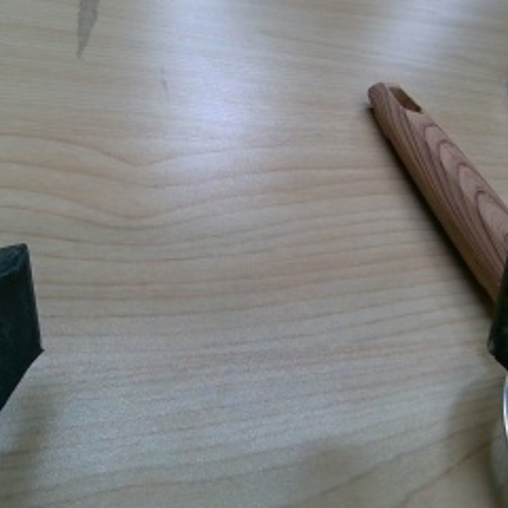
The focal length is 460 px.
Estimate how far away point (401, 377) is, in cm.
12.8
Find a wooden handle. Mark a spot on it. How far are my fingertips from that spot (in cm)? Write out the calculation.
Where the fingertips would meet: at (255, 284), depth ≈ 11.4 cm
Wooden handle: at (485, 231), depth ≈ 15.0 cm
Ahead = object depth - fingertip depth = 15.0 - 11.4 = 3.6 cm
Right of the fingertips ≈ 7.9 cm
Down from the fingertips ≈ -1.5 cm
Total distance = sqrt(ahead^2 + right^2 + down^2) = sqrt(3.6^2 + 7.9^2 + (-1.5)^2) = 8.8 cm
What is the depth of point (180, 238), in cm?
14.3
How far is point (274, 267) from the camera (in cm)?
14.3
